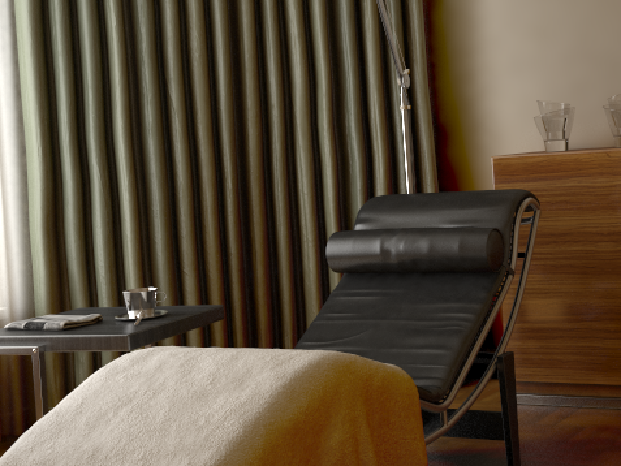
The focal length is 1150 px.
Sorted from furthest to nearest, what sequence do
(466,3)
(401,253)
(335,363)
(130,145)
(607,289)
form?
(466,3), (130,145), (607,289), (401,253), (335,363)

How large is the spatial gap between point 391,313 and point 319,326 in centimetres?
23

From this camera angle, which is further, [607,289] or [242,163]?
[242,163]

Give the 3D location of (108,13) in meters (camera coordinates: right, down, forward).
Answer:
(-0.73, -0.80, 4.21)

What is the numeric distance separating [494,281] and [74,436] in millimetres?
1346

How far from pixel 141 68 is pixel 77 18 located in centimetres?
29

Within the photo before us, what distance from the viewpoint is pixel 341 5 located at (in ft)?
14.4

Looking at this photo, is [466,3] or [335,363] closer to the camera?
[335,363]

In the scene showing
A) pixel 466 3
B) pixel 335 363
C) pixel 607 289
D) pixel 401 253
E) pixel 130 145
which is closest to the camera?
pixel 335 363

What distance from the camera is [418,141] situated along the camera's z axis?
176 inches

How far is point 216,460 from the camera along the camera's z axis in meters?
2.29

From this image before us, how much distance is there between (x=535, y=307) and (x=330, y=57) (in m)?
1.24

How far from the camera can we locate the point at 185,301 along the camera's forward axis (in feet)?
14.2

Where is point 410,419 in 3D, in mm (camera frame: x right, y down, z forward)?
(244, 448, 2809)

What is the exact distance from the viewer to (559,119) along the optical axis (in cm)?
404

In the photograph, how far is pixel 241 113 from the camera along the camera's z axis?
14.5 feet

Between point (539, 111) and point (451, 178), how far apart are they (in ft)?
2.19

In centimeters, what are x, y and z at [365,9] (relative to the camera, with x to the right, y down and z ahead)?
(21, -87, 442)

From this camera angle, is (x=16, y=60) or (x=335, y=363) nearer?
(x=335, y=363)

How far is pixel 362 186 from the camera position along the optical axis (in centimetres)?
443

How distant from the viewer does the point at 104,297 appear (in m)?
4.26

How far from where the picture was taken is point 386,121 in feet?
14.6

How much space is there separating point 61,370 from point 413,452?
188cm
